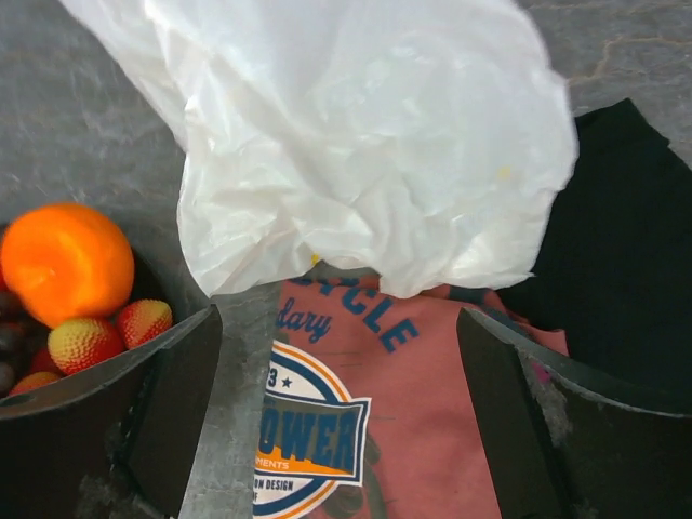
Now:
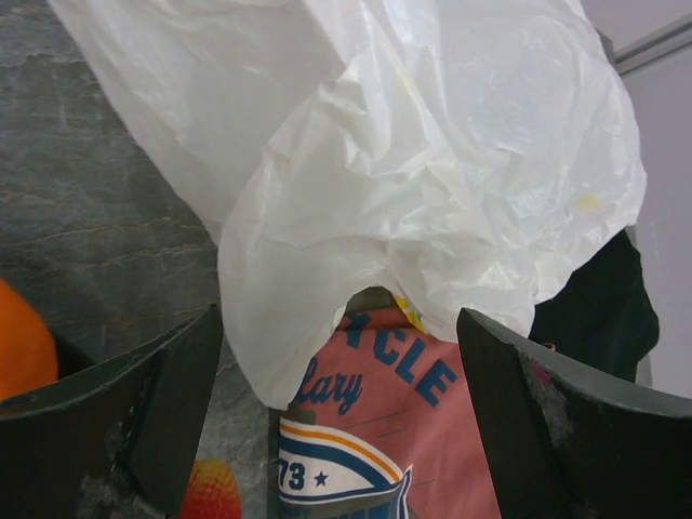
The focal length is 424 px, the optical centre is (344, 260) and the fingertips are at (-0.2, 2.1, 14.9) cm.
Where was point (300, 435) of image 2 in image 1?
[276, 349]
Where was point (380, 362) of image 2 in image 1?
[347, 310]
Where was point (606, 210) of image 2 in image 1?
[519, 179]
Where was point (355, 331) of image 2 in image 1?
[330, 284]
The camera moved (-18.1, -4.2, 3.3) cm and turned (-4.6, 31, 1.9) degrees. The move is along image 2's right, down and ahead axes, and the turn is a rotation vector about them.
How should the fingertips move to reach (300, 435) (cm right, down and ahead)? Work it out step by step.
In image 1: (276, 349)
Lens distortion: small
Without the rotation = (276, 349) rotated by (4.6, -31, -1.9) degrees = (-5, 341)
Parallax in x = -5 - 300 = -305 px
Pixels from centre = -5 - 344 = -349 px
Depth = (focal length × move right - pixels from centre × move ahead) / parallax = (424 × (-18.1) - (-349) × 3.3) / (-305) = (-7674.4 - (-1151.7)) / (-305) = -6522.7 / (-305) = 21.4 cm
Right of the camera = (x - centre x) × depth / focal length = (300 - 344) × 21.4 / 424 = -2.2 cm
Down from the camera = (y - centre y) × depth / focal length = (435 - 260) × 21.4 / 424 = 8.8 cm
Offset = (right, down, depth) - fingertips = (-2.2, 8.8, 21.4) - (-0.2, 2.1, 14.9) = (-2.0, 6.7, 6.5) cm
Between the fingers? no
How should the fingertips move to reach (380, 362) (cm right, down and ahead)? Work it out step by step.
In image 1: (347, 310)
Lens distortion: small
Without the rotation = (347, 310) rotated by (4.6, -31, -1.9) degrees = (96, 284)
Parallax in x = 96 - 380 = -284 px
Pixels from centre = 96 - 344 = -248 px
Depth = (focal length × move right - pixels from centre × move ahead) / parallax = (424 × (-18.1) - (-248) × 3.3) / (-284) = (-7674.4 - (-818.4)) / (-284) = -6856 / (-284) = 24.1 cm
Right of the camera = (x - centre x) × depth / focal length = (380 - 344) × 24.1 / 424 = 2.0 cm
Down from the camera = (y - centre y) × depth / focal length = (362 - 260) × 24.1 / 424 = 5.8 cm
Offset = (right, down, depth) - fingertips = (2.0, 5.8, 24.1) - (-0.2, 2.1, 14.9) = (2.2, 3.7, 9.2) cm
Between the fingers? no
